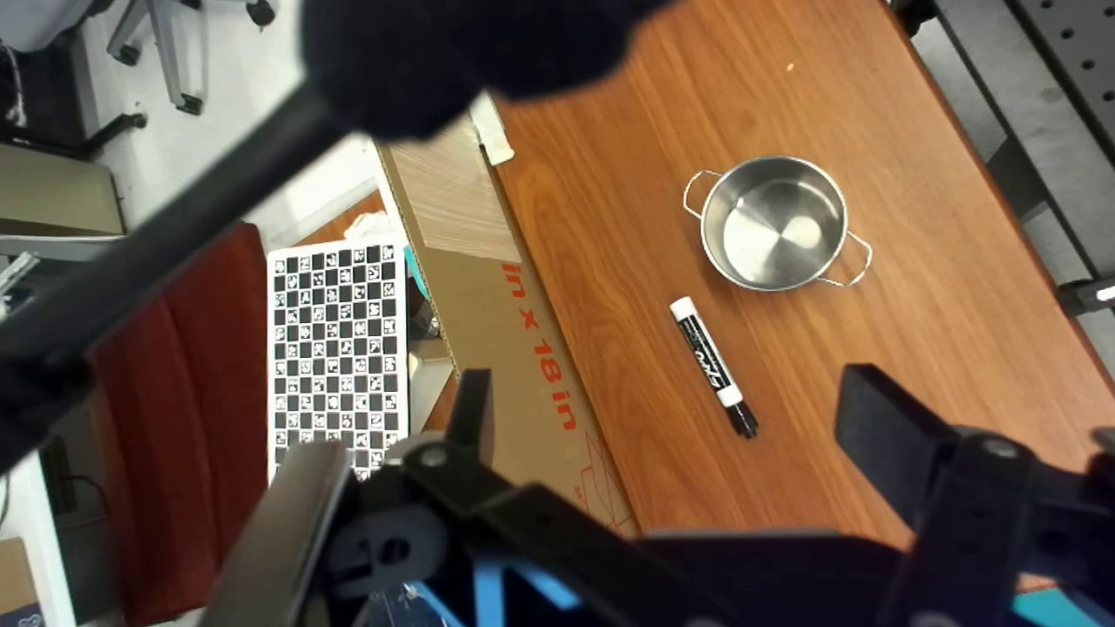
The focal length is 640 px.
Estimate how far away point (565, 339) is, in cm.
60.1
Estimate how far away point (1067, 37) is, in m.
0.444
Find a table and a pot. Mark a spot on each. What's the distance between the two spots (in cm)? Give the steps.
Table: at (832, 344), depth: about 49.1 cm
Pot: at (773, 225), depth: about 51.1 cm
Gap across the image: about 10.2 cm
Depth gap = 51.1 - 49.1 = 2.0 cm
Total distance = sqrt(gap across the image^2 + depth gap^2) = sqrt(10.2^2 + 2.0^2) = 10.4 cm
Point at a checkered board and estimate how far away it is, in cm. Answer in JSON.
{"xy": [339, 347], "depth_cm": 71.9}
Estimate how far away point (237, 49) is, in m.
2.092
